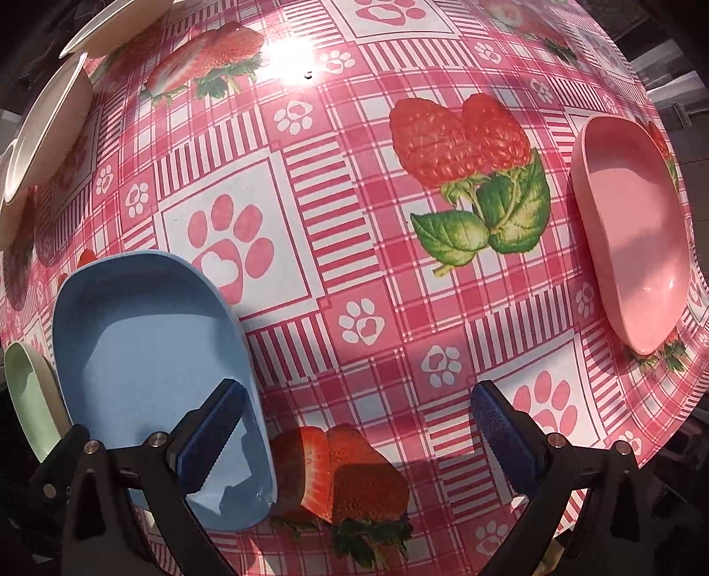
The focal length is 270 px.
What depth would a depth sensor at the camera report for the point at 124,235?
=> 14.0 cm
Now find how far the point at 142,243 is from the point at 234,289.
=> 8.2 cm
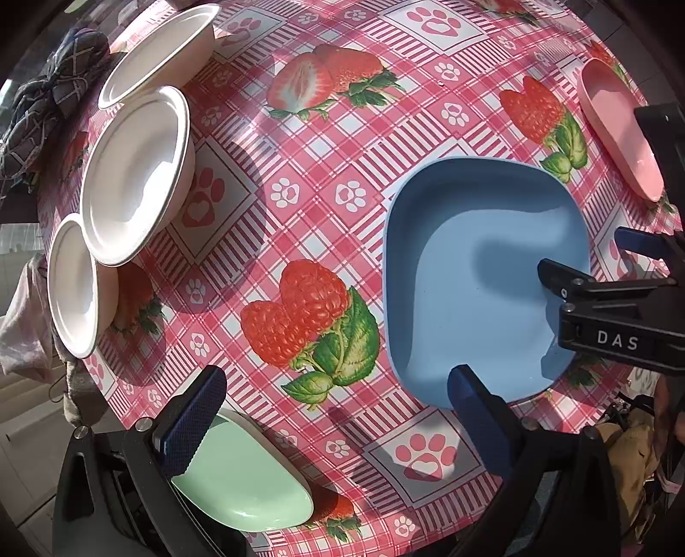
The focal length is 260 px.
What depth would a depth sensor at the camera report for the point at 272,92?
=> 20.0 cm
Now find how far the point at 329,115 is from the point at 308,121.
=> 2.0 cm
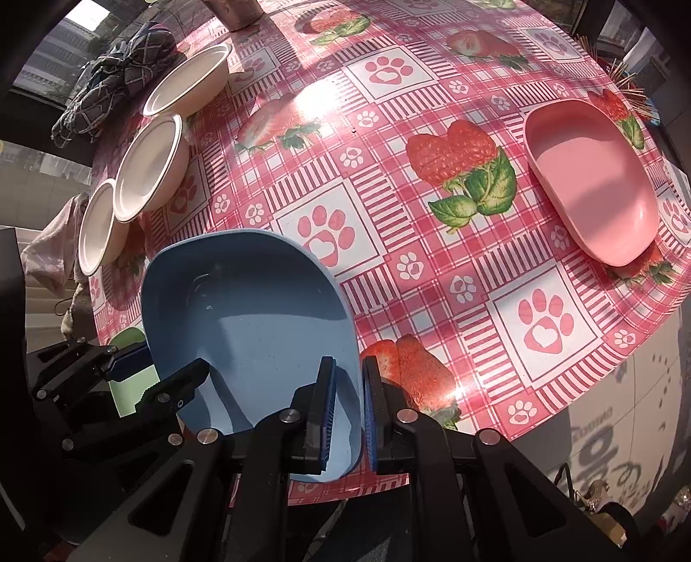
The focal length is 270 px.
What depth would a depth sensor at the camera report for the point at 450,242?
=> 17.1 cm
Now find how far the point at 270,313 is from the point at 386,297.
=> 8.6 cm
